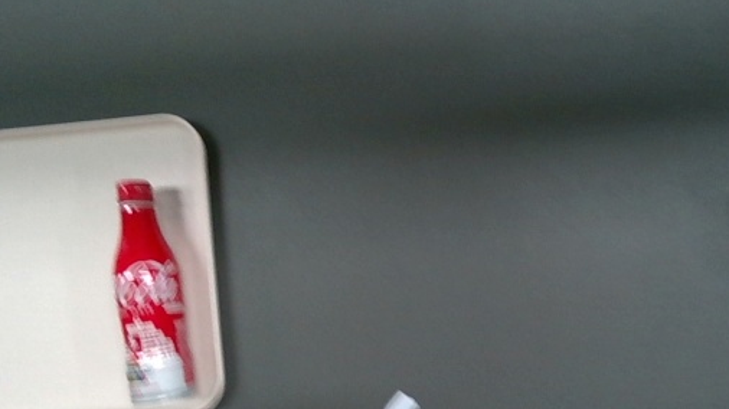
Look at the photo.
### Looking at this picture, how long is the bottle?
7.7 inches

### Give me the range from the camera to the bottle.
18.4 inches

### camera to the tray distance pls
20.4 inches

